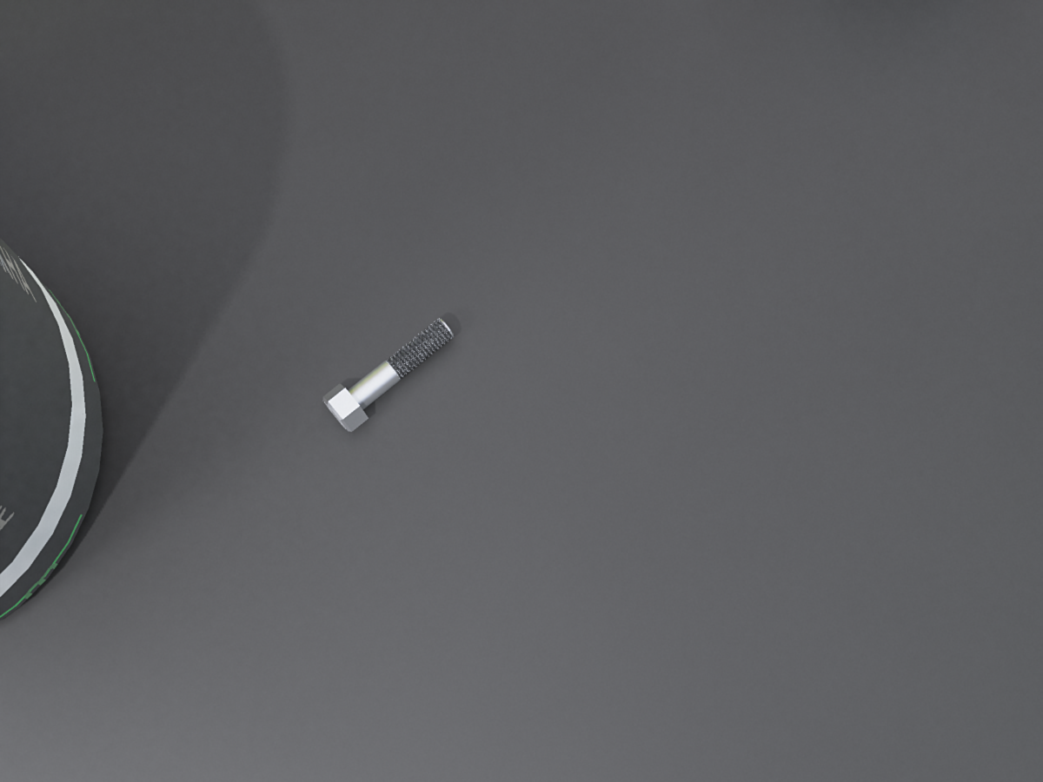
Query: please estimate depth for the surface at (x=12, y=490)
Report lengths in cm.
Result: 32.5
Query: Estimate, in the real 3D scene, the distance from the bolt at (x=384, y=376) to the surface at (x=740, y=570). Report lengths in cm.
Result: 7.8
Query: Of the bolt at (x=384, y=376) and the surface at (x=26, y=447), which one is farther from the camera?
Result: bolt at (x=384, y=376)
